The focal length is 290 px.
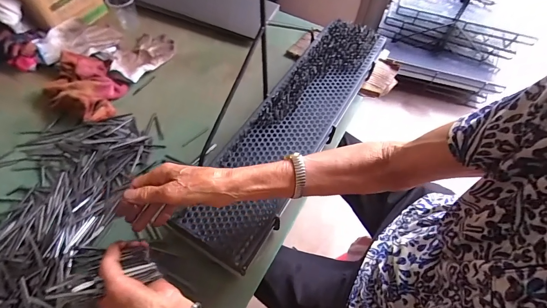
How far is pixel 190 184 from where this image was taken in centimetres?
35.0

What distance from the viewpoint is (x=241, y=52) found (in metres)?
0.768

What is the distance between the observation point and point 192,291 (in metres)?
0.449

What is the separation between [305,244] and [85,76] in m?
0.862

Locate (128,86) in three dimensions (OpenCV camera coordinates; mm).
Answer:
(-342, -159, 679)

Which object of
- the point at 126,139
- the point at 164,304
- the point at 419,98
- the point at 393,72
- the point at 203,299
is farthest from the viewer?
the point at 419,98

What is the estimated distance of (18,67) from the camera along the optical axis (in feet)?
2.235

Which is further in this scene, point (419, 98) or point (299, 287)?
point (419, 98)

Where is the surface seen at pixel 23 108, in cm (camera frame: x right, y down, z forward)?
(-55.9, -10.3, 64.2)

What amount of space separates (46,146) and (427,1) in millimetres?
1746

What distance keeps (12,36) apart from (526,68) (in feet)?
6.483

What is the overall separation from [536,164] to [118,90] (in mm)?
737

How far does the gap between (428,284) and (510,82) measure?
1.496 meters

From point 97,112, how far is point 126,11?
349 mm

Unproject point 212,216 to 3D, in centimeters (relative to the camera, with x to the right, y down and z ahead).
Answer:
(-9.4, 9.7, 44.4)

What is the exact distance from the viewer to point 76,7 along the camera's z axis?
74.5 centimetres

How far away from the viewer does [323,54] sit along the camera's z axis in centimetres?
62.5

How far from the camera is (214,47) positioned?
0.774 m

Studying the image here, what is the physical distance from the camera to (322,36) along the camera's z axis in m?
0.674

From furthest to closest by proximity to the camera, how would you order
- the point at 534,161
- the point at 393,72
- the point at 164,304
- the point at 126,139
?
the point at 393,72, the point at 126,139, the point at 164,304, the point at 534,161

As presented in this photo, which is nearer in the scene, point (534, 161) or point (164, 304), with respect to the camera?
point (534, 161)

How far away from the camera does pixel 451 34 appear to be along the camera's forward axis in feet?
4.361

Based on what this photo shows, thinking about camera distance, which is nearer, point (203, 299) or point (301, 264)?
point (203, 299)
